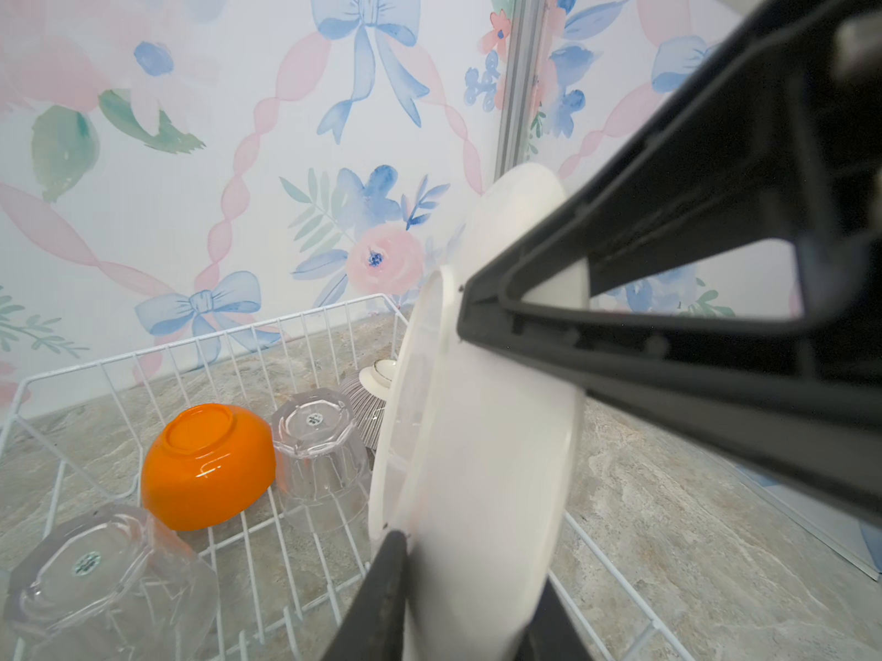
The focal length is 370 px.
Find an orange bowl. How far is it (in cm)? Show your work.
Position in the image: (207, 473)
Endpoints: (162, 432), (253, 502)
Span in the image = sqrt((253 - 162)**2 + (502 - 432)**2) = 115 px
Real span ~ 9.7 cm
Distance = focal length * real span / span in the image = 370 * 9.7 / 115 = 31.2 cm
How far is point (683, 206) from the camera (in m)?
0.069
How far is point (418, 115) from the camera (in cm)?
55.4
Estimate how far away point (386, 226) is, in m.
0.608
